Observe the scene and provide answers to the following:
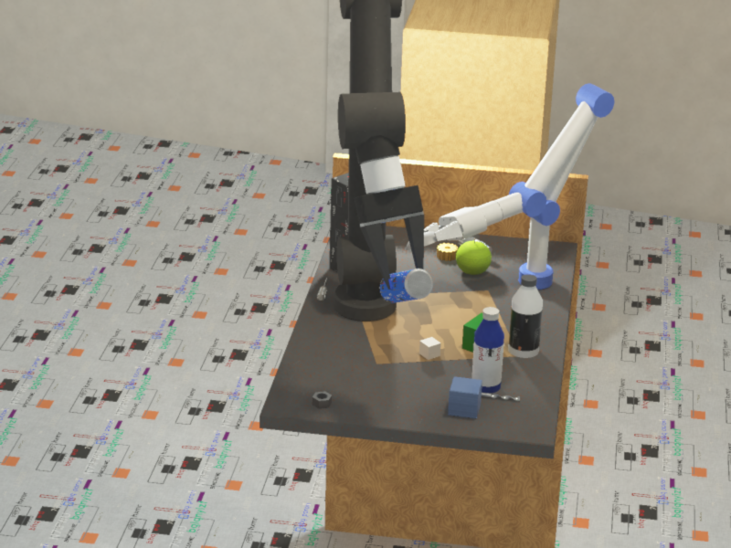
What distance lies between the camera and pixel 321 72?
21.151 feet

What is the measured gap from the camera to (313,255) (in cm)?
593.3

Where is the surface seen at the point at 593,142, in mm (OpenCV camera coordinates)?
(766, -441, 6248)

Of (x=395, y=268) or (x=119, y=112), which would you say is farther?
(x=119, y=112)

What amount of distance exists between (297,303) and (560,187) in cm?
191.5

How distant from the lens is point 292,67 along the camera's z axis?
6471 mm

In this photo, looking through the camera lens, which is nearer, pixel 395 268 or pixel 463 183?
pixel 395 268

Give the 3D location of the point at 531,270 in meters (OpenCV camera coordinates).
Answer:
(0.348, -0.007, 3.906)

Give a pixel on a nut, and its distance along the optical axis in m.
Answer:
(322, 399), 3.447 m

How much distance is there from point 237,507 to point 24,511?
1.725 feet

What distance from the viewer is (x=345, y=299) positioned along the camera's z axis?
12.372 feet

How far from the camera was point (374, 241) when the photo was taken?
3.288m

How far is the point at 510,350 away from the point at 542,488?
2.802ft

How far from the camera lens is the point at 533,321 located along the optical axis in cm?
361.2

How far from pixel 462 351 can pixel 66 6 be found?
3.422 meters

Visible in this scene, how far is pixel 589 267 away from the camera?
5.914m

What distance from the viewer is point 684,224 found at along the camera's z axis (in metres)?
6.225

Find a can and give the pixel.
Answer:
[407,286]

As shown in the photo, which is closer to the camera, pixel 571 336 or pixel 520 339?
pixel 520 339
